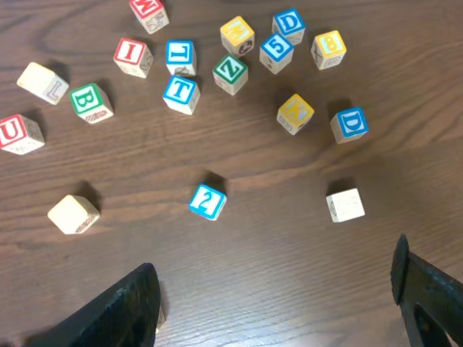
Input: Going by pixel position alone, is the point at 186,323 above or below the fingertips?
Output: below
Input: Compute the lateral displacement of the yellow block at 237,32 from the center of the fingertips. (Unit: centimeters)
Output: 4.0 cm left
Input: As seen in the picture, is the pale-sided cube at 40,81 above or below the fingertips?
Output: above
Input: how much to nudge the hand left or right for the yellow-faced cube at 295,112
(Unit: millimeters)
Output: 27 mm right
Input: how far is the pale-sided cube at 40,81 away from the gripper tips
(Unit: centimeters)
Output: 37.5 cm
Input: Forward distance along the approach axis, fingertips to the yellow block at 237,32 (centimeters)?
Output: 32.7 cm
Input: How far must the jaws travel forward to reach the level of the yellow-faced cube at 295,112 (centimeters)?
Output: 27.6 cm
